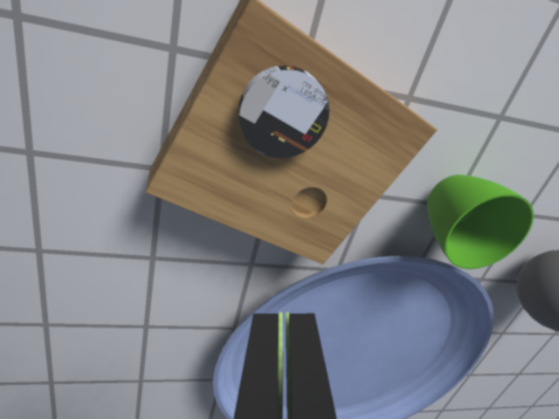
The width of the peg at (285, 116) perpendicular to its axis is 38mm.
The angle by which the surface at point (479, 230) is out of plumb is 16 deg.
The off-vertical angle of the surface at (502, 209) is 14 deg.
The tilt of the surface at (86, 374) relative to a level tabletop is 0 deg.
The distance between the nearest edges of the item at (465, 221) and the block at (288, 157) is 36mm.
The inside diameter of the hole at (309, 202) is 18mm.
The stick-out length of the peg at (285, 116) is 7mm.
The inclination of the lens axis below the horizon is 55 deg.
